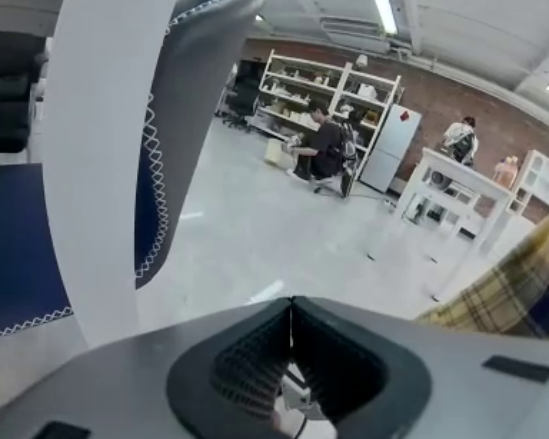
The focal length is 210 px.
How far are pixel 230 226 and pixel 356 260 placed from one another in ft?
2.735

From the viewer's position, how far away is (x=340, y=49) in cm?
360.8

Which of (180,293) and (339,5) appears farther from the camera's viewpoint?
(339,5)

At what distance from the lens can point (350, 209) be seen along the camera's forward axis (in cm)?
222.0

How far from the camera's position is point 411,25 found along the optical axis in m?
2.119

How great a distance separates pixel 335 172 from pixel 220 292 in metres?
1.844

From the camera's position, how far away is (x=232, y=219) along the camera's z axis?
1.319m

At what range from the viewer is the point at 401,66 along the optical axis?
3.148 metres

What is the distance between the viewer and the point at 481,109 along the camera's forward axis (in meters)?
2.587

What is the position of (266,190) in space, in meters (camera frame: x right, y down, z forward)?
(-0.071, -0.254, 1.905)

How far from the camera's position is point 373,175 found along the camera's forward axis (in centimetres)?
364.2

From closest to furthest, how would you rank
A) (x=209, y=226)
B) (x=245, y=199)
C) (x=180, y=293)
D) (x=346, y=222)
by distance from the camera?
(x=180, y=293) < (x=209, y=226) < (x=245, y=199) < (x=346, y=222)

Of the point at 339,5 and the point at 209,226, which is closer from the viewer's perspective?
the point at 209,226

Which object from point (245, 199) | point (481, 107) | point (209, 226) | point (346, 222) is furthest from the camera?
point (481, 107)

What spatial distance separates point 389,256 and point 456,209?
63.4 centimetres

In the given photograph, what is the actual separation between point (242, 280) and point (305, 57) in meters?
5.086

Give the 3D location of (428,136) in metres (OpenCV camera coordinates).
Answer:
(2.818, -1.468, 3.232)

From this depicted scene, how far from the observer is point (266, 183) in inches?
81.35

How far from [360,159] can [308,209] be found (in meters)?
2.481

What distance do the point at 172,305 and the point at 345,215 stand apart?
1.711 meters

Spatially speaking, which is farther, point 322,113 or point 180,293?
point 322,113

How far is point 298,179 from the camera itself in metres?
2.542

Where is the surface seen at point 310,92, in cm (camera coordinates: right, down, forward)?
(74.9, -265.4, 399.7)
